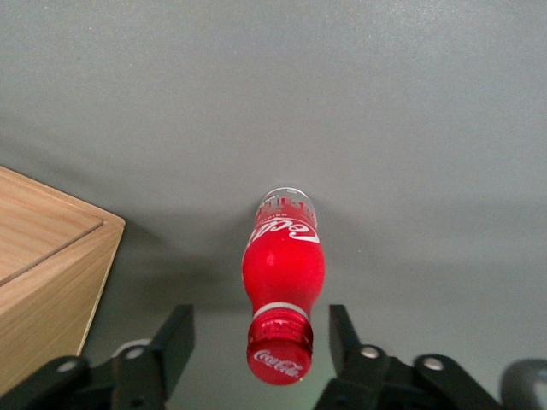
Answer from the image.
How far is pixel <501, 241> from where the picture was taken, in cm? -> around 31.3 cm
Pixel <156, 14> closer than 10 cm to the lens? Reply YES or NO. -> NO
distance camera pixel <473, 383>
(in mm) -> around 87 mm
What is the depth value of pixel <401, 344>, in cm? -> around 34.8 cm
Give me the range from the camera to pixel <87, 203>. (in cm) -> around 29.8 cm
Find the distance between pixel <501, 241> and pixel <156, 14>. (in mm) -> around 365 mm
